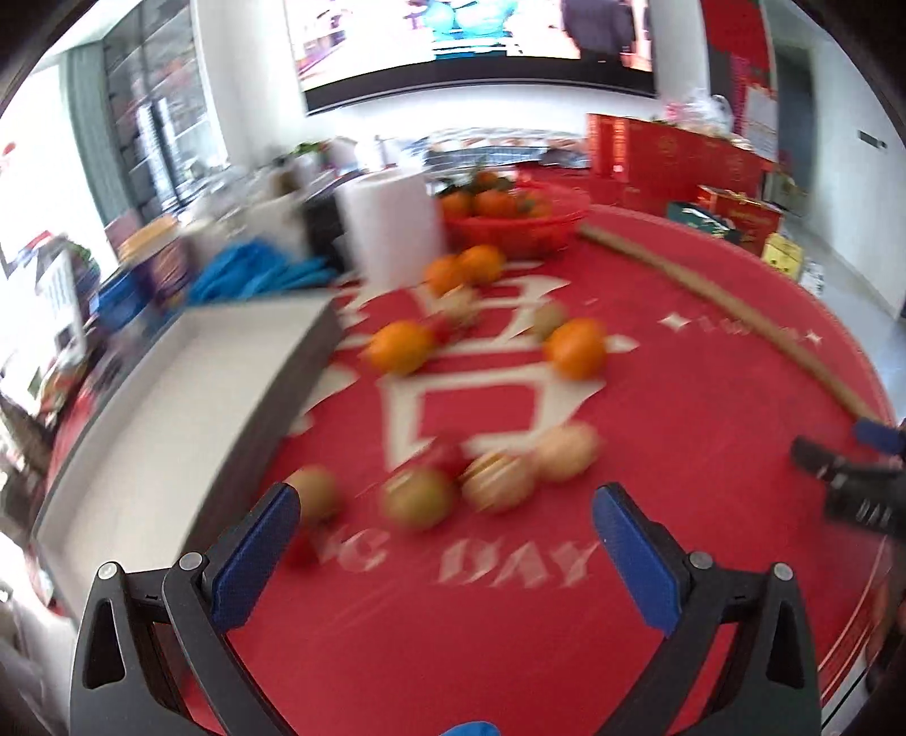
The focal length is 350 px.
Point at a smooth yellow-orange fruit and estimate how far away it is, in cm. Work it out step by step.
Position in the image: (397, 349)
Opposite edges: (374, 367), (428, 328)
Size in the image = sqrt((428 - 374)**2 + (367 - 328)**2) = 67 px
Real size ~ 4.1 cm
Distance from the camera = focal length * real size / size in the image = 350 * 4.1 / 67 = 21.4 cm
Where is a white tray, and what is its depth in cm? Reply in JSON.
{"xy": [168, 463], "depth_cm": 18.3}
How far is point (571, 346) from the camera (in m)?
0.178
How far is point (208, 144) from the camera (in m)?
1.281
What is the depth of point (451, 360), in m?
0.223
